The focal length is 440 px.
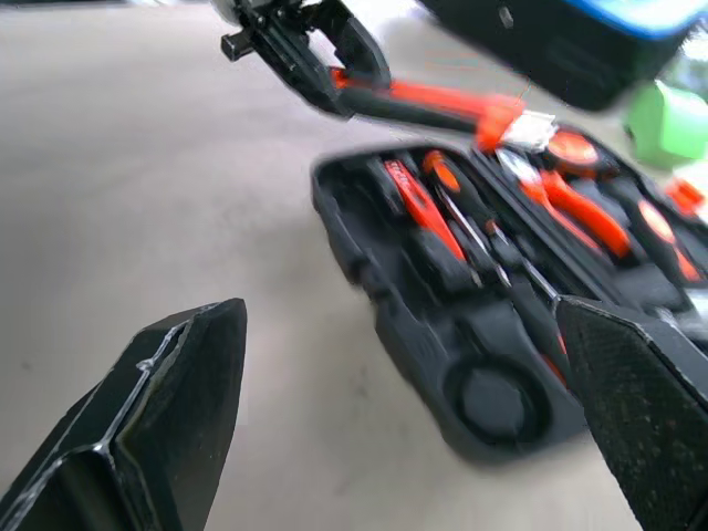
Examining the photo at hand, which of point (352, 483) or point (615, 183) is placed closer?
point (352, 483)

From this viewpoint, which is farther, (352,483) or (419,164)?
(419,164)

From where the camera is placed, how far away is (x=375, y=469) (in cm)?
21.7

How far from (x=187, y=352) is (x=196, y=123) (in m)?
0.358

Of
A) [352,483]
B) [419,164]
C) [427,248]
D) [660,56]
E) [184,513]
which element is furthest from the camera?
[660,56]

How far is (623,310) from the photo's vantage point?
83 millimetres

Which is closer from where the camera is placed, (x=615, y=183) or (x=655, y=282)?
(x=655, y=282)

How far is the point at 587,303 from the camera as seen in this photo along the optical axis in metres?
0.091

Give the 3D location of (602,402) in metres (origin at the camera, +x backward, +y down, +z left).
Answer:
(-0.084, 0.026, -0.049)

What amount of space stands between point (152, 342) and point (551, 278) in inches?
10.87

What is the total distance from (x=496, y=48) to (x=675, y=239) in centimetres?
34.2

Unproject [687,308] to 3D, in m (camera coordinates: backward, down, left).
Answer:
(-0.296, 0.027, -0.232)

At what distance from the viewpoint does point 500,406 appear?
231mm

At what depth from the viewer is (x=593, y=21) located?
0.443 metres

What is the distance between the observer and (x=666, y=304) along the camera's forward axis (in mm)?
292

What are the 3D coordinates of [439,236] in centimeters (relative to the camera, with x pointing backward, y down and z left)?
(-29.9, -2.2, -6.2)

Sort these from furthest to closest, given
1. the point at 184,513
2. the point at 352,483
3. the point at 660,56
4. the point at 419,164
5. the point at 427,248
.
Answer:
the point at 660,56, the point at 419,164, the point at 427,248, the point at 352,483, the point at 184,513

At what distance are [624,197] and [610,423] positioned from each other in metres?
0.336

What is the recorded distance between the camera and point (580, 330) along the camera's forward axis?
93mm

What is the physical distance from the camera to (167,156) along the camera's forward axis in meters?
0.349

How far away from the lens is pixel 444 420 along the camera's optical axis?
22.6 centimetres

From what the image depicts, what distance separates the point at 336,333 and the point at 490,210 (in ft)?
0.494
